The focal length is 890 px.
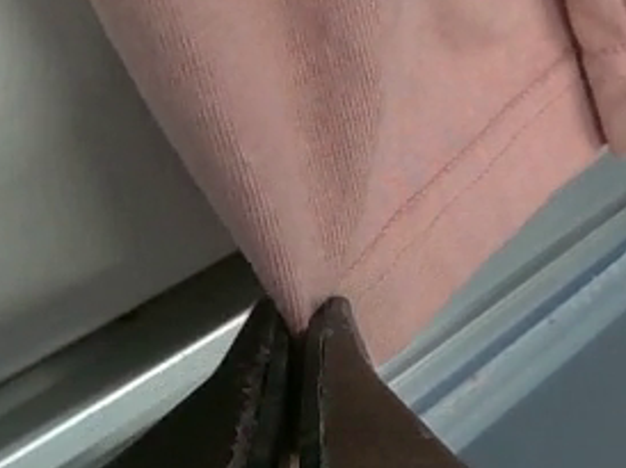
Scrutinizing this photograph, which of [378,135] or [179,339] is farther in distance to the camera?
[179,339]

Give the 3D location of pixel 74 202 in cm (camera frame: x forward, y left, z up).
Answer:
(15.0, 3.9, 0.5)

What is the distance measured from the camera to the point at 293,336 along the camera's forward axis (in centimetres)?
12.8

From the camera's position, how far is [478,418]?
26.1 centimetres

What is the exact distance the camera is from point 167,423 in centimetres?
9.6

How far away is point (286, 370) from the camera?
4.53 inches

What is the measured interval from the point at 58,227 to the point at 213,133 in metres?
0.034

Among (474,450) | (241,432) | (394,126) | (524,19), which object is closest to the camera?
(241,432)

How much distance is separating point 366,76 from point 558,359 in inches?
6.44

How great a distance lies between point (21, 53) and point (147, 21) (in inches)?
0.82

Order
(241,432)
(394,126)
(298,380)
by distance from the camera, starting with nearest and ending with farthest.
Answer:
1. (241,432)
2. (298,380)
3. (394,126)

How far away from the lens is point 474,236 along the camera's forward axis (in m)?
0.191

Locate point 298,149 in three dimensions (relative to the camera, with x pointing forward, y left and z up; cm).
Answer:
(14.7, 0.2, 1.4)

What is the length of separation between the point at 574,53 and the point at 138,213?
11.1 centimetres

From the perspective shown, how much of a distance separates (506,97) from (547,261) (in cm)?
7.9

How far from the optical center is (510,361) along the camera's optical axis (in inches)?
10.25

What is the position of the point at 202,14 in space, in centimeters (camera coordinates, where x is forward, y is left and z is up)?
(13.2, 1.6, 3.3)

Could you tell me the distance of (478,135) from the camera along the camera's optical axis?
0.190 m

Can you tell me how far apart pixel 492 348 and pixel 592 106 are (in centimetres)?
7.8

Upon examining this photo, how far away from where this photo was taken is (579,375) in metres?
0.297

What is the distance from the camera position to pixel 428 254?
181 mm

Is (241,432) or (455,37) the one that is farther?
(455,37)

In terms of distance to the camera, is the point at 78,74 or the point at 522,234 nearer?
the point at 78,74
